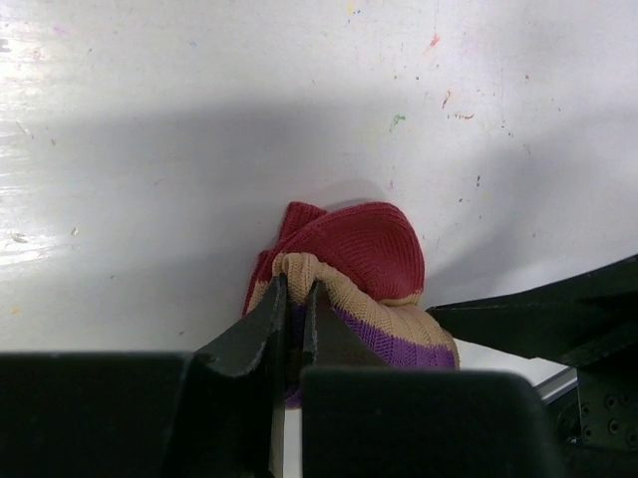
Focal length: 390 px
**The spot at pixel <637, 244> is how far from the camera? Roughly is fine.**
35 cm

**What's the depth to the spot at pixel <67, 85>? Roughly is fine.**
12 cm

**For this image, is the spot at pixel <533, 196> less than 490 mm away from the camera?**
Yep

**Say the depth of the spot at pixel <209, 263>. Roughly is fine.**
15 cm

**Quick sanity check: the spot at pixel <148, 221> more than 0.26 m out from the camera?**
Nope

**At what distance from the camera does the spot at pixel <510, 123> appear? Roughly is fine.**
22 cm

